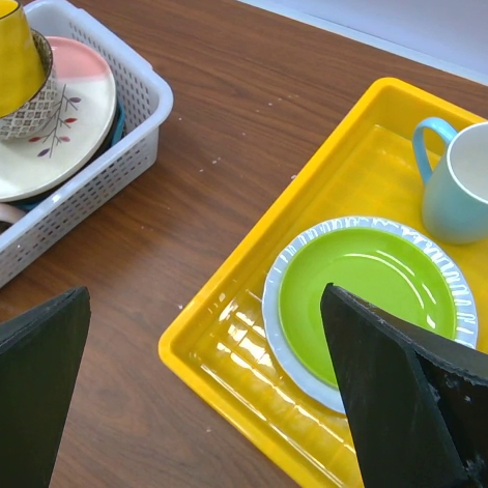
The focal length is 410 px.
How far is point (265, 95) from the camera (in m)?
0.518
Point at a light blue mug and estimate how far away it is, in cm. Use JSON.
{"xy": [461, 190], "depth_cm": 32.4}
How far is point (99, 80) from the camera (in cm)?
42.3
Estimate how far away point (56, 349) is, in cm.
11.7
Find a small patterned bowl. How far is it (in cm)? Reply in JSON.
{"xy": [30, 117], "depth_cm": 35.9}
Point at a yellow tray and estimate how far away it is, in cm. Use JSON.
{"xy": [362, 172], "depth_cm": 45.2}
